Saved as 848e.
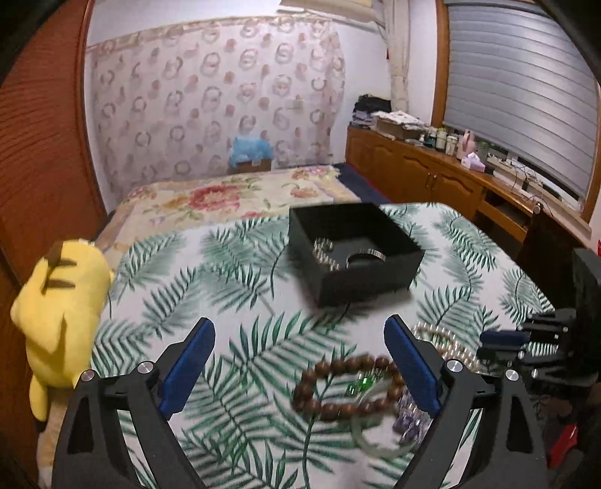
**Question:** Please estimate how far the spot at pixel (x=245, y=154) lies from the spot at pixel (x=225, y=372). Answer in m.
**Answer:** About 1.96 m.

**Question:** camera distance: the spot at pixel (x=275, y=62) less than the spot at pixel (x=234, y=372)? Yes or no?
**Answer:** No.

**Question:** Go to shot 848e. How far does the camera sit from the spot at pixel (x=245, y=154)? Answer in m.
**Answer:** About 1.83 m.

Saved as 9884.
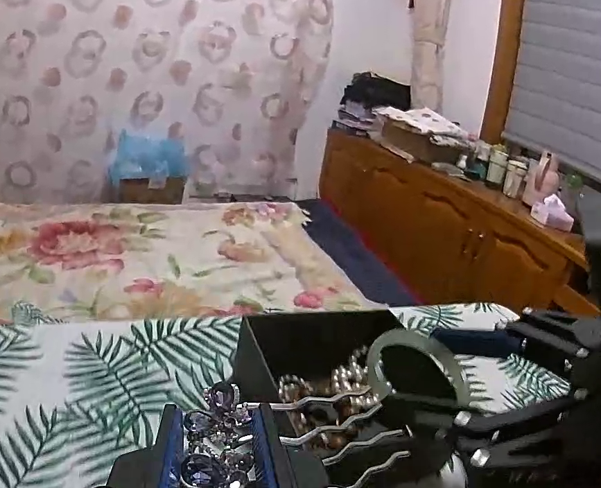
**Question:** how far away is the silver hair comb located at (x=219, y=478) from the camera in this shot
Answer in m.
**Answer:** About 0.10 m.

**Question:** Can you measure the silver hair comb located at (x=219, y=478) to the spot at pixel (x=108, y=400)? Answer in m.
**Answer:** About 0.20 m.

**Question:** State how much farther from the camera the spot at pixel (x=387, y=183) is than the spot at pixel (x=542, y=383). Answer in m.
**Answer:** About 1.58 m.

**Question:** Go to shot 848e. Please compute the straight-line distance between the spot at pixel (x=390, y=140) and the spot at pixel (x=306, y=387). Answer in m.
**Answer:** About 1.89 m.

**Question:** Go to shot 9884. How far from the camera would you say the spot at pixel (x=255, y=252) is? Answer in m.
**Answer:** About 1.21 m.

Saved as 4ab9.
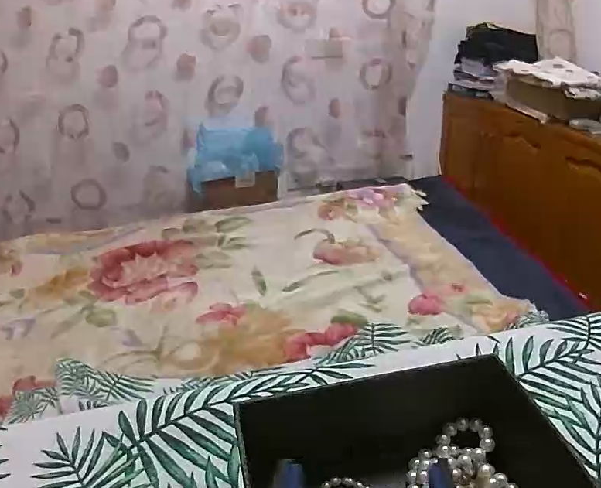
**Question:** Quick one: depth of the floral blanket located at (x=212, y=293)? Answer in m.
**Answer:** About 0.95 m.

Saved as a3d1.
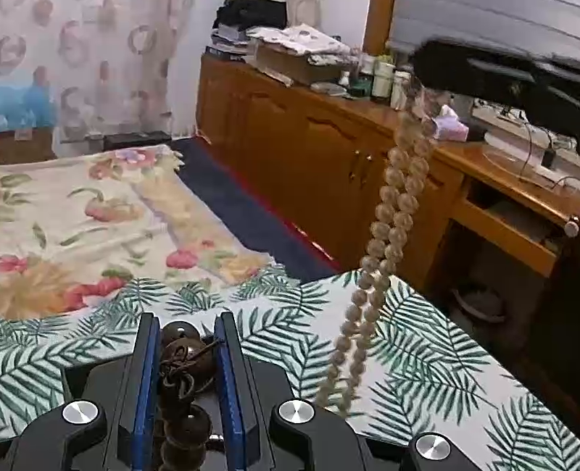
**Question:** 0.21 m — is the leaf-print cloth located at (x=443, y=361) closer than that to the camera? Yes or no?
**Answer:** No.

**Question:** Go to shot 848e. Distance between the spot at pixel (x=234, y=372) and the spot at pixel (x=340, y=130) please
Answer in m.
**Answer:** About 2.37 m.

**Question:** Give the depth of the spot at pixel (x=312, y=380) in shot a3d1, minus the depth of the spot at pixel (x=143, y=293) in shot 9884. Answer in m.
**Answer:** -0.50 m.

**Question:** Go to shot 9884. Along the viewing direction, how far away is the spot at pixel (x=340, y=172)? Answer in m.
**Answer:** About 2.31 m.

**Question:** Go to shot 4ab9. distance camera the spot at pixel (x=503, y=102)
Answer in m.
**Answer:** About 1.77 m.

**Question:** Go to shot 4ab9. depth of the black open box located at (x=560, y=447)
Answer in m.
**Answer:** About 0.16 m.

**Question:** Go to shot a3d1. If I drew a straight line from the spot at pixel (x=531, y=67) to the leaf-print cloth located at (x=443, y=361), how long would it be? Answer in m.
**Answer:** About 0.38 m.

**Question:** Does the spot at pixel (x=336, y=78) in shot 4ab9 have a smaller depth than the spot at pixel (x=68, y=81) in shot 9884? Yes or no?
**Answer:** No.

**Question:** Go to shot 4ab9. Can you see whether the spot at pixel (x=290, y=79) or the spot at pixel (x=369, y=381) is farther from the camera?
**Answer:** The spot at pixel (x=290, y=79).

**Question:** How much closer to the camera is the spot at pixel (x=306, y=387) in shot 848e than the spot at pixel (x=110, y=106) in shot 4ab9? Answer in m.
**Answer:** 1.62 m.

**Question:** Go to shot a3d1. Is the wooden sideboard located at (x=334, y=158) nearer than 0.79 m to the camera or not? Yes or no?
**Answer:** No.

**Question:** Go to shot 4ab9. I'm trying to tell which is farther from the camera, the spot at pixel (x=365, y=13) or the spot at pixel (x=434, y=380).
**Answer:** The spot at pixel (x=365, y=13).

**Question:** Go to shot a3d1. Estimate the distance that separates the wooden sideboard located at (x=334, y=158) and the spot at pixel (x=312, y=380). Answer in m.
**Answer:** About 1.37 m.

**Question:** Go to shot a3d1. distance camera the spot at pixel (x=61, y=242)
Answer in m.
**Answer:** About 0.93 m.

